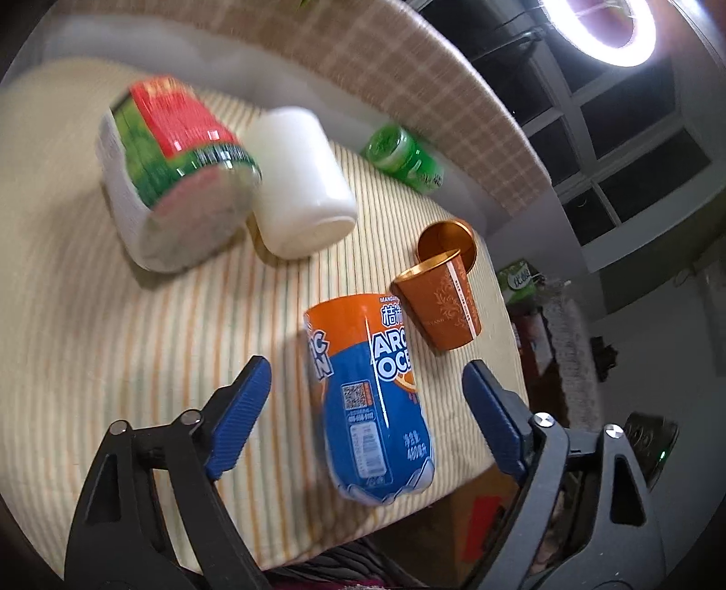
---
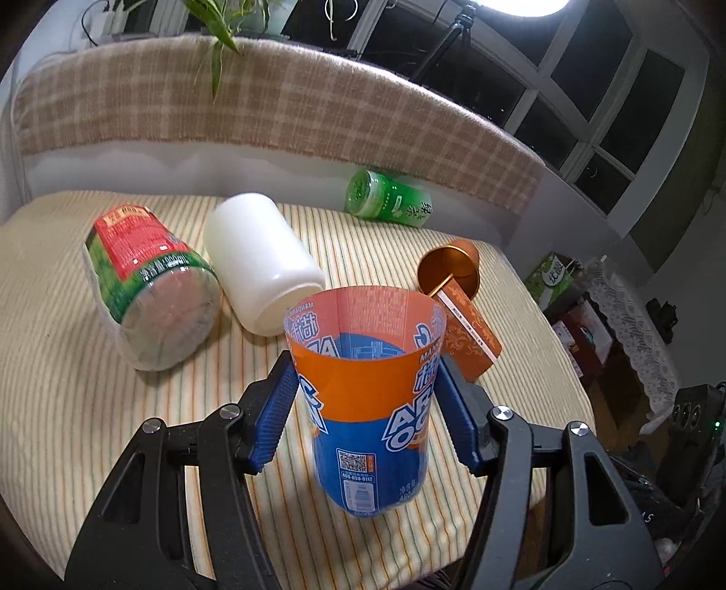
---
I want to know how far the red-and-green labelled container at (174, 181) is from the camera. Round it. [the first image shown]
9 centimetres

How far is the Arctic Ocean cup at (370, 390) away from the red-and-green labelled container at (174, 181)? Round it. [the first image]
13 centimetres

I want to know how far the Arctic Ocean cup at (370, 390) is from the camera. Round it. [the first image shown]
14 centimetres

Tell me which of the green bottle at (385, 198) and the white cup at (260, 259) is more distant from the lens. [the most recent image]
the green bottle

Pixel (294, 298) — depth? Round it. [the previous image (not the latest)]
20 centimetres

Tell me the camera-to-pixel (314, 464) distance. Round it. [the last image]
16 centimetres

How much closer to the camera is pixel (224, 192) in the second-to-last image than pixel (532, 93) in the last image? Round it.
85 centimetres

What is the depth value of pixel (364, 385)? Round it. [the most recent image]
8 centimetres

